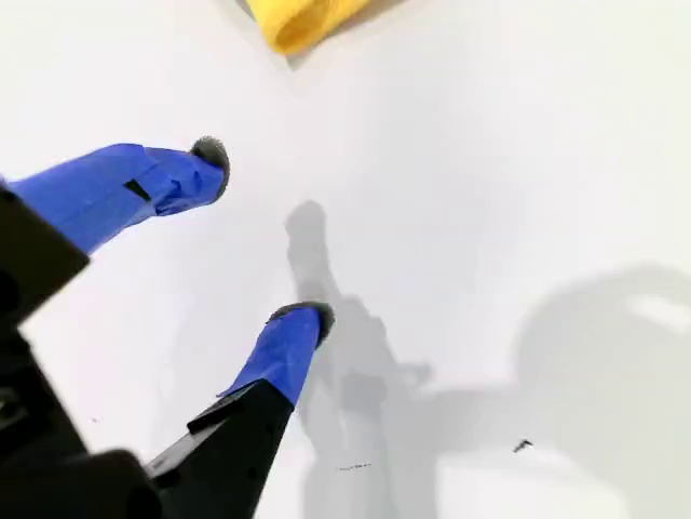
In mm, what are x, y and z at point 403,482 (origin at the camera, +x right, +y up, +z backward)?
(20, -82, -180)

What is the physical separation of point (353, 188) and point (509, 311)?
0.07m

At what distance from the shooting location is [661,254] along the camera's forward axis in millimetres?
123

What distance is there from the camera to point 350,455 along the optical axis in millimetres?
197

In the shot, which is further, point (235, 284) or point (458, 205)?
point (235, 284)

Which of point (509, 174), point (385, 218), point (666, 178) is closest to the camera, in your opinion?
point (666, 178)

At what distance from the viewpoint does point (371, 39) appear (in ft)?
0.54

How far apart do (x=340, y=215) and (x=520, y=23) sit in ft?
0.29

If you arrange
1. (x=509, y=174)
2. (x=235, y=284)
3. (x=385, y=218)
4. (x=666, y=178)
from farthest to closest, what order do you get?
(x=235, y=284) → (x=385, y=218) → (x=509, y=174) → (x=666, y=178)

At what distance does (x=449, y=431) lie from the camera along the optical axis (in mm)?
167

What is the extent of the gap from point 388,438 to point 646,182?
0.12m

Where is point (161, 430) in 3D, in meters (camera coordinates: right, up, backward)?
(-0.104, -0.095, -0.271)

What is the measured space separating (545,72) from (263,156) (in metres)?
0.12

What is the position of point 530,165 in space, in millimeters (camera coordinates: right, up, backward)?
(52, 26, -139)

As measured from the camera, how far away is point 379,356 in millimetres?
185

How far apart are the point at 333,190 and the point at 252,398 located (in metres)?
0.11

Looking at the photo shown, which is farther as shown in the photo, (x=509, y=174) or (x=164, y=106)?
(x=164, y=106)

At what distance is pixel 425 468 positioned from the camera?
17.4 centimetres

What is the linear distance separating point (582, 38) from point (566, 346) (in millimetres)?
83

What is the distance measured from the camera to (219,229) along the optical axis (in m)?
0.24

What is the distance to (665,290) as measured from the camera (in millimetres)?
124

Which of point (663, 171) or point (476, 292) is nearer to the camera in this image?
point (663, 171)

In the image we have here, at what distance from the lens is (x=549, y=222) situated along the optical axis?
13.9 centimetres
